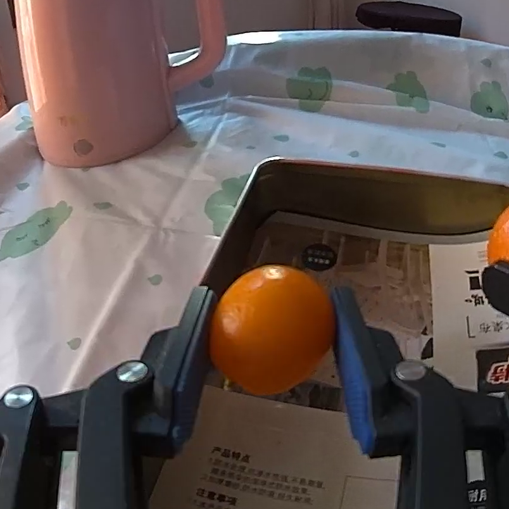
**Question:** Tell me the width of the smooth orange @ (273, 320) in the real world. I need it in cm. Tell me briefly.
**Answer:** In reality, the smooth orange @ (273, 320) is 3.3 cm wide.

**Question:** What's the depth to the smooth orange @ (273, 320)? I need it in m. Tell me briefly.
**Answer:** From the viewpoint of this photo, the smooth orange @ (273, 320) is 0.098 m away.

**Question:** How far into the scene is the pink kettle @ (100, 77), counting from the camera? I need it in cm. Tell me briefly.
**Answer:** The estimated depth of the pink kettle @ (100, 77) from the camera is 27.7 cm.

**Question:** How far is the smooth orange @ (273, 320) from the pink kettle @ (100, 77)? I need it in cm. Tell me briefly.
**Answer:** distance from the smooth orange @ (273, 320) to the pink kettle @ (100, 77) is roughly 26.0 cm

